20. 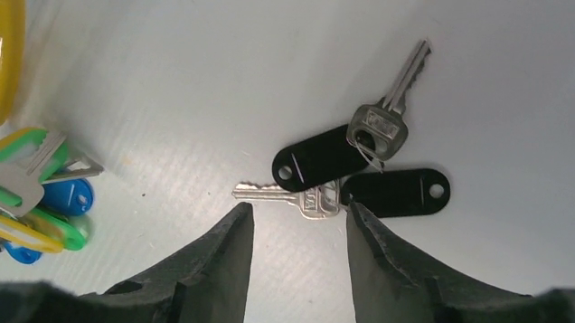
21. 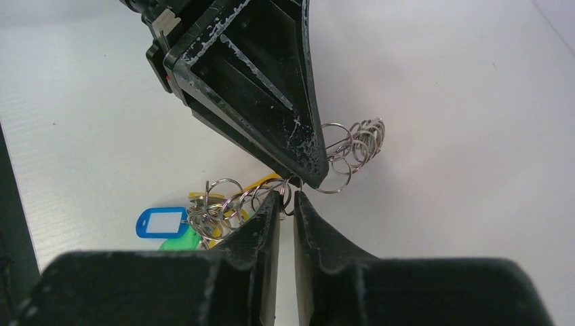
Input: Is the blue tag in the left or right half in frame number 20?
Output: left
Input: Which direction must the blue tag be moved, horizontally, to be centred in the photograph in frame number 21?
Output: right
